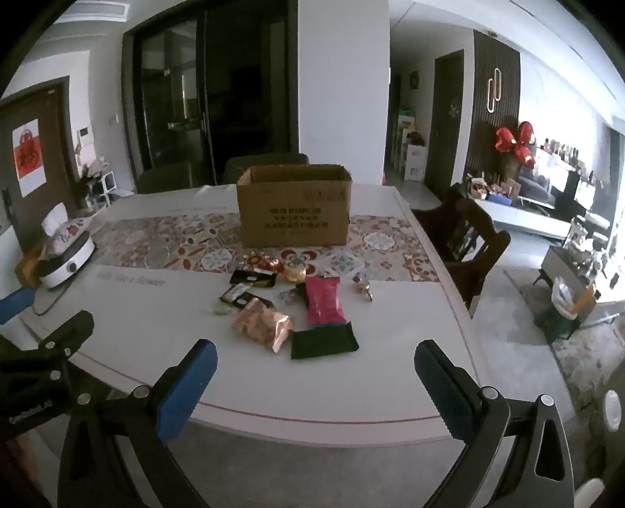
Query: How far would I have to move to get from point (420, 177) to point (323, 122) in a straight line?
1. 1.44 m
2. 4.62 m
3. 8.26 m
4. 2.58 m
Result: 4
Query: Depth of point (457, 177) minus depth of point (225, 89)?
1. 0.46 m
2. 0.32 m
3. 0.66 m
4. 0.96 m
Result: 4
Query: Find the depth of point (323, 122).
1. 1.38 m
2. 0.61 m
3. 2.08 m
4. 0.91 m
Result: 1
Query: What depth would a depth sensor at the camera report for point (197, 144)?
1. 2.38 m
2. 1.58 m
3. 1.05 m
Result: 2
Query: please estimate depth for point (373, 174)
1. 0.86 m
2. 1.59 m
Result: 2
